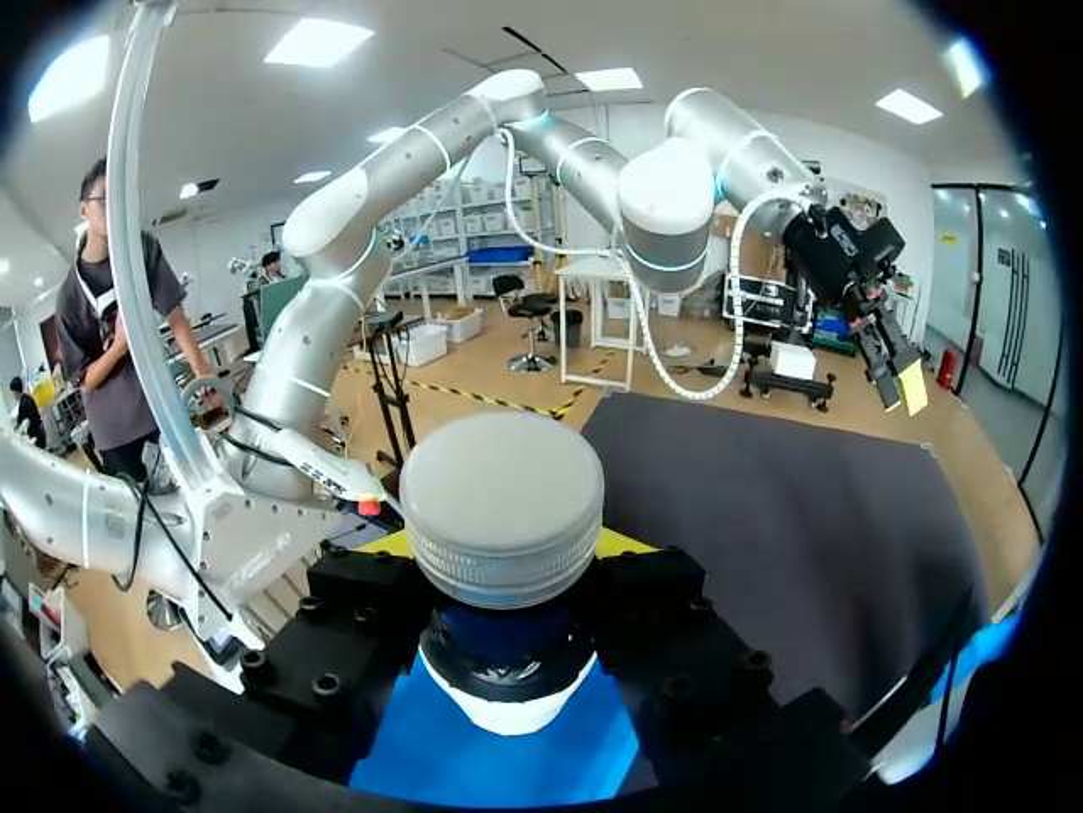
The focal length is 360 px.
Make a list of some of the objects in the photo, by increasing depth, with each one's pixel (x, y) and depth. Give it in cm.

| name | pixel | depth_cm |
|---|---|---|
| black tripod | [384, 324] | 106.4 |
| white box | [794, 361] | 183.1 |
| white side table | [598, 271] | 194.6 |
| black office chair | [506, 288] | 247.6 |
| white plastic storage box | [425, 344] | 271.7 |
| white box | [461, 331] | 308.5 |
| white box | [616, 309] | 321.0 |
| white box | [669, 305] | 359.5 |
| white plastic storage box | [471, 192] | 391.4 |
| white box | [493, 222] | 394.9 |
| white box | [481, 285] | 437.9 |

